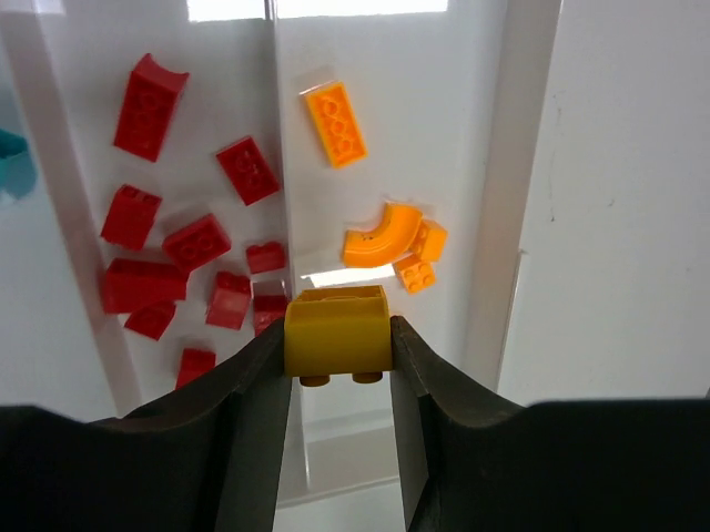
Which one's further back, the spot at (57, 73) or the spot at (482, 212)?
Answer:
the spot at (482, 212)
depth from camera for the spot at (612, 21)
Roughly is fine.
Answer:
0.20 m
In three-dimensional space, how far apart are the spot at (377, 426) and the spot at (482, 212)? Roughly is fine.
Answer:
0.14 m
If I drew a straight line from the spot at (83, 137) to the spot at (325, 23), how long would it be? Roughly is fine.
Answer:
0.10 m
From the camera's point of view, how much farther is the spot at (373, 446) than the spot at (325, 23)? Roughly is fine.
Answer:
0.09 m
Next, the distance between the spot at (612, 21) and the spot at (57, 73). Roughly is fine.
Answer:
0.23 m
